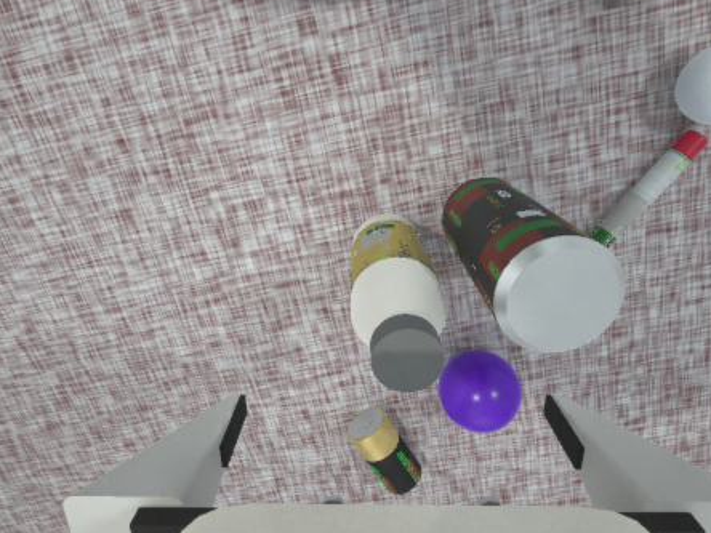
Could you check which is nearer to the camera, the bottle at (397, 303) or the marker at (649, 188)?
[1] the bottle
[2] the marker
[1]
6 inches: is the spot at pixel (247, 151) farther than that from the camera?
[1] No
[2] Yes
[2]
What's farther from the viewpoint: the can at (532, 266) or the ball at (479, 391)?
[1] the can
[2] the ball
[2]
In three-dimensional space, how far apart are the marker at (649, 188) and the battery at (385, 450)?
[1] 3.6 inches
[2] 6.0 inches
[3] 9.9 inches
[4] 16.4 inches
[3]
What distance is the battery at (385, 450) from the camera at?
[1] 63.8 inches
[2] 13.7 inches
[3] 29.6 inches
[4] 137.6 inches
[2]
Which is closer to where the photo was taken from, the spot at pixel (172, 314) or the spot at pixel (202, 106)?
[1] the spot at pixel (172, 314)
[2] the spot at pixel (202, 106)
[2]
